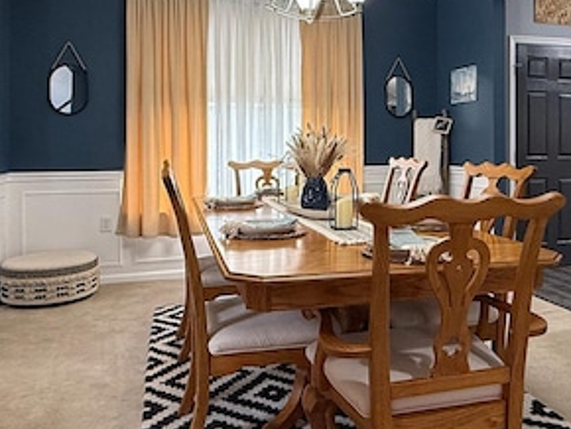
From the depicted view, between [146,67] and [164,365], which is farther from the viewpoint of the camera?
[146,67]

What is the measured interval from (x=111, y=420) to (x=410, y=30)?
14.4 ft

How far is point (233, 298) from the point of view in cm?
258

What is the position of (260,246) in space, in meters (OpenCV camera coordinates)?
(-0.08, 0.11, 2.26)

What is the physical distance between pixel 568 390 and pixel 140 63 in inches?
155

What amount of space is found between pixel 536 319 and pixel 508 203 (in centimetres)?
69

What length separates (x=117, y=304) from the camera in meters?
4.57

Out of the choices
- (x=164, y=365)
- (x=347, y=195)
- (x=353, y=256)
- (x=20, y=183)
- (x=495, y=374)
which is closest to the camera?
(x=495, y=374)

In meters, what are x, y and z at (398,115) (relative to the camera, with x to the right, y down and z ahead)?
(1.07, -0.93, 5.77)

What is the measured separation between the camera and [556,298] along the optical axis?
4380 mm

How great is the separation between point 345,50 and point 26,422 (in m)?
3.93

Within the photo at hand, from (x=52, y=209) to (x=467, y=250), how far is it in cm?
434

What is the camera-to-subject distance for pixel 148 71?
515cm

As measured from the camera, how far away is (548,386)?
2773 millimetres

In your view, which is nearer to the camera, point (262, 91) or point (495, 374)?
point (495, 374)

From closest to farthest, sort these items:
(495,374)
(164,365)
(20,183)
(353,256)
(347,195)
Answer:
(495,374) < (353,256) < (347,195) < (164,365) < (20,183)

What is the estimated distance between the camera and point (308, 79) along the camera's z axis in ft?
17.8

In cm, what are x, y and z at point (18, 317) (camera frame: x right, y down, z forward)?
(-168, 66, 430)

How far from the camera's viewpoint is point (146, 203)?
17.1 feet

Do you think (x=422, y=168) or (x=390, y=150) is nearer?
(x=422, y=168)

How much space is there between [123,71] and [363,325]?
3586 millimetres

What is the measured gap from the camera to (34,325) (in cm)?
410

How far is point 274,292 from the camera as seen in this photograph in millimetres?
1754
